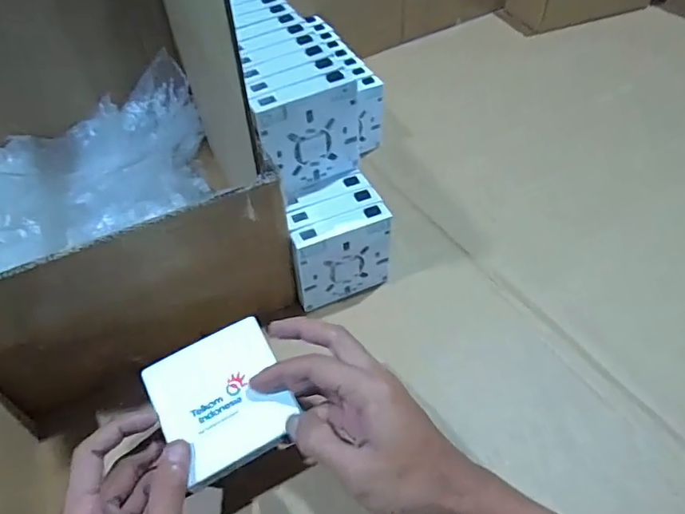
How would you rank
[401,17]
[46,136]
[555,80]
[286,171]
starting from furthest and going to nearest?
1. [401,17]
2. [555,80]
3. [46,136]
4. [286,171]

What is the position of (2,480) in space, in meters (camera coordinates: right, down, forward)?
(-0.219, 0.144, 0.330)

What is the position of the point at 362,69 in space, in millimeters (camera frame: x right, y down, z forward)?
(23, -207, 567)

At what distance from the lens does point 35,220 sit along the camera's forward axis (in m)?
0.45

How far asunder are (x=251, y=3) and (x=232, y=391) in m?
0.36

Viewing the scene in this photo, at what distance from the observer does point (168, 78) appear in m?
0.56

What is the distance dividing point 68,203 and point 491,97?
50.6cm

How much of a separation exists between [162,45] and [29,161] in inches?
7.27

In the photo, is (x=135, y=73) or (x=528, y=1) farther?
(x=528, y=1)

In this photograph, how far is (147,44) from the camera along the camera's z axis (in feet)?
1.81

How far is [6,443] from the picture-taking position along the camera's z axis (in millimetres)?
345

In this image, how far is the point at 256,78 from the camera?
0.40m

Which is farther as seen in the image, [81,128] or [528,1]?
[528,1]

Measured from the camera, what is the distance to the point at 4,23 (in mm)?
463

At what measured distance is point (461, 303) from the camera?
0.48 metres

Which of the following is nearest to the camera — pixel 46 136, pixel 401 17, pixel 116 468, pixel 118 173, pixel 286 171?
pixel 116 468

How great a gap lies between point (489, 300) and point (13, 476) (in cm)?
39.3

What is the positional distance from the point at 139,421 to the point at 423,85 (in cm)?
55.7

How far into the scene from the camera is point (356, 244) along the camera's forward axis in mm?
432

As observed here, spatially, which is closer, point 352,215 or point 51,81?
point 352,215

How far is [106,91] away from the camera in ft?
1.79

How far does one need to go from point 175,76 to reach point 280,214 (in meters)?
0.29

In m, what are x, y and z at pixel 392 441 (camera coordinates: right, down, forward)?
(0.029, 0.107, 0.296)
